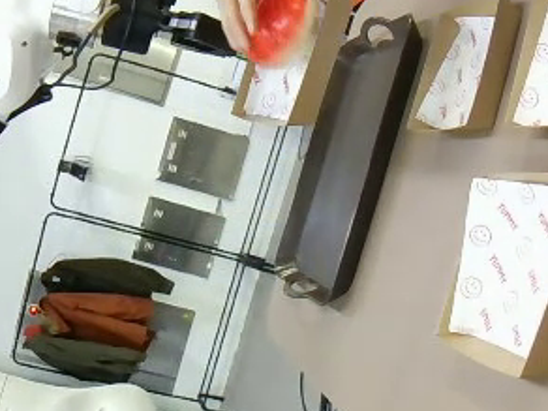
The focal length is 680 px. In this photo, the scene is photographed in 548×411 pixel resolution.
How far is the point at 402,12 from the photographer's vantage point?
0.945m

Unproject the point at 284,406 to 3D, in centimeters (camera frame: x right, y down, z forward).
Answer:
(5.4, 100.6, 331.2)

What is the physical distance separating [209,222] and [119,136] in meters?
0.782

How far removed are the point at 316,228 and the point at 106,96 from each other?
337.1 centimetres

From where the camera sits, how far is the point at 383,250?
77.4 cm

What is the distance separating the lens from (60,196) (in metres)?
4.041

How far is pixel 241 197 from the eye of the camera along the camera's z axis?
4307mm

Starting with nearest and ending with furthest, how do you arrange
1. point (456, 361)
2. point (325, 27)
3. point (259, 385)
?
1. point (456, 361)
2. point (325, 27)
3. point (259, 385)

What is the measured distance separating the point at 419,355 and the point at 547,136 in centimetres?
24.1

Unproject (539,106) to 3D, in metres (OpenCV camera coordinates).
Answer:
(0.216, -0.087, 0.527)

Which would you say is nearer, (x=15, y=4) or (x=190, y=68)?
(x=15, y=4)

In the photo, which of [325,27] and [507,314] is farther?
[325,27]

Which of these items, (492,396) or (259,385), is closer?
(492,396)

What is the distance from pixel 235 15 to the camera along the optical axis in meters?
0.604

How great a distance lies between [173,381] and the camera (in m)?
4.207

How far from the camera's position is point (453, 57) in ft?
2.320

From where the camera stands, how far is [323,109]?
1091mm

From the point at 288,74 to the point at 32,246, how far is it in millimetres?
3679

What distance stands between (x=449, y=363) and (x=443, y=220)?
15.1 centimetres

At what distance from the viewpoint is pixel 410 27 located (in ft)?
2.751

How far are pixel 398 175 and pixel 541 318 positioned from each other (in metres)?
0.370

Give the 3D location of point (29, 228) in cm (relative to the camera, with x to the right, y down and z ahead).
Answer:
(-149.6, 10.8, 398.6)

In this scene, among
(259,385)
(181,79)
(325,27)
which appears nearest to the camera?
(325,27)
